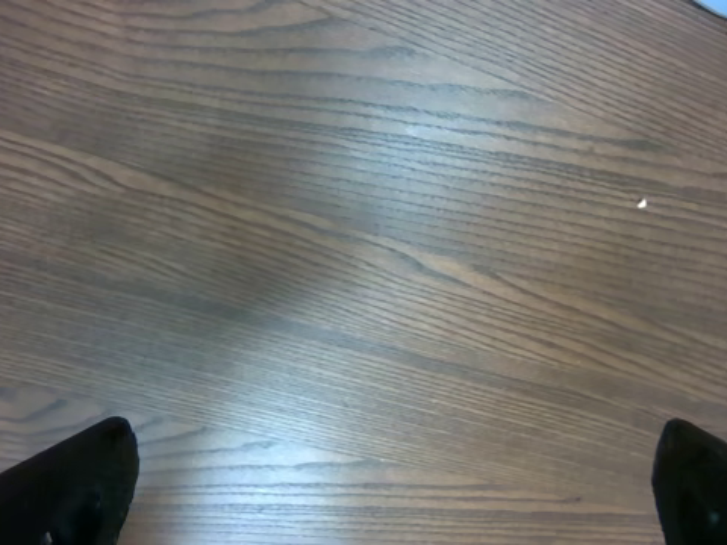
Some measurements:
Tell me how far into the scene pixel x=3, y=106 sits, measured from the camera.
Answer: 0.290m
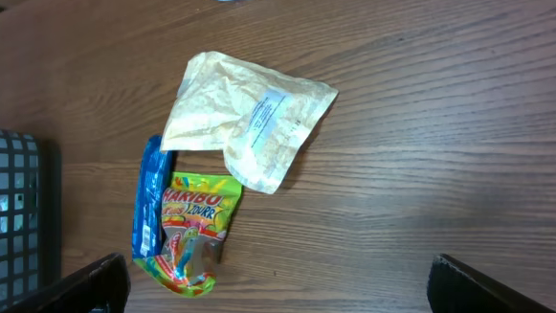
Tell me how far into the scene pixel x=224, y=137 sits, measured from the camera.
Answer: 0.379m
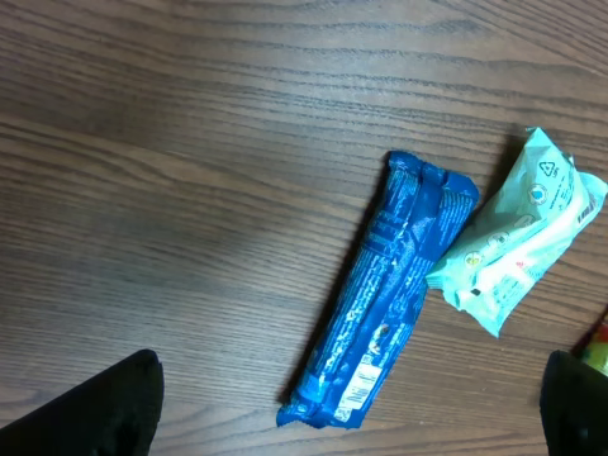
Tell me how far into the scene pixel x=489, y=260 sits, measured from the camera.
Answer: 0.245m
